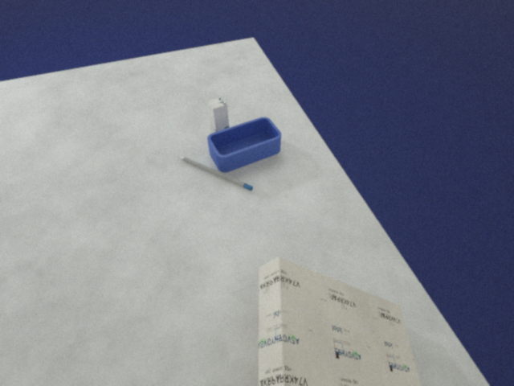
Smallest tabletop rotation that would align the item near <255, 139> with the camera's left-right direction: 27°
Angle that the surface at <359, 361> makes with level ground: 39°
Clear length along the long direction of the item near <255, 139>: 9.5 centimeters
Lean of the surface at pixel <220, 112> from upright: 1°
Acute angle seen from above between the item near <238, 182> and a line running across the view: 30°
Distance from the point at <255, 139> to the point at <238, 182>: 9.4 centimeters
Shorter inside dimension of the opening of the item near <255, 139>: 4.6 centimeters
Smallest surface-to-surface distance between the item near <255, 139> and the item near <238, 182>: 0.4 centimeters
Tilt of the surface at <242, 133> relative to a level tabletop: 90°
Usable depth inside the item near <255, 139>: 2.7 centimeters
